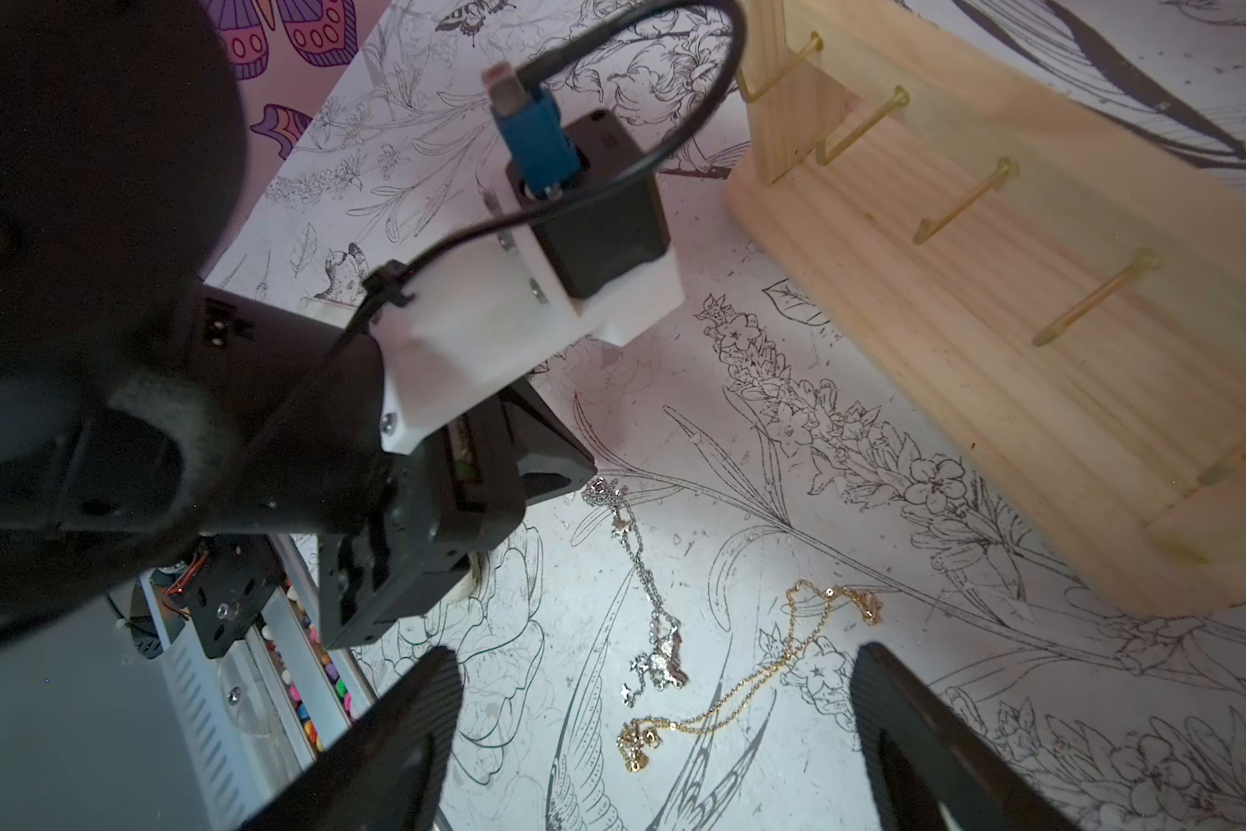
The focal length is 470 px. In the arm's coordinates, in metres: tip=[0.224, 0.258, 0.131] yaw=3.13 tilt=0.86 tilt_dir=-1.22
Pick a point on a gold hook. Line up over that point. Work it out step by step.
Gold hook: at (1008, 168)
Going straight down, the gripper lands at: (760, 623)
Offset right in the picture ≈ 0.092 m
Offset up in the picture ≈ 0.119 m
Picture right, in the arm's axes = (cos(yaw), sin(yaw)) = (cos(3.13), sin(3.13)) = (-1.000, 0.012)
Picture up, in the arm's axes = (-sin(yaw), cos(yaw)) = (-0.012, -1.000)
Move = offset right × picture right + offset up × picture up = 0.092 × (-1.000, 0.012) + 0.119 × (-0.012, -1.000) = (-0.093, -0.118) m
New position = tip + move = (0.224, 0.258) + (-0.093, -0.118) = (0.131, 0.140) m
Distance to move = √((-0.093)² + (-0.118)²) = 0.150 m
Lined up before moving (within 0.02 m)? 0.150 ≥ 0.02, so no
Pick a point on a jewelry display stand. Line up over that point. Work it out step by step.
Jewelry display stand: at (1156, 333)
Going straight down, the gripper lands at: (760, 623)
Offset right in the picture ≈ 0.150 m
Offset up in the picture ≈ 0.097 m
Picture right, in the arm's axes = (cos(yaw), sin(yaw)) = (cos(3.13), sin(3.13)) = (-1.000, 0.012)
Picture up, in the arm's axes = (-sin(yaw), cos(yaw)) = (-0.012, -1.000)
Move = offset right × picture right + offset up × picture up = 0.150 × (-1.000, 0.012) + 0.097 × (-0.012, -1.000) = (-0.151, -0.095) m
New position = tip + move = (0.224, 0.258) + (-0.151, -0.095) = (0.073, 0.163) m
Distance to move = √((-0.151)² + (-0.095)²) = 0.178 m
Lined up before moving (within 0.02 m)? 0.178 ≥ 0.02, so no
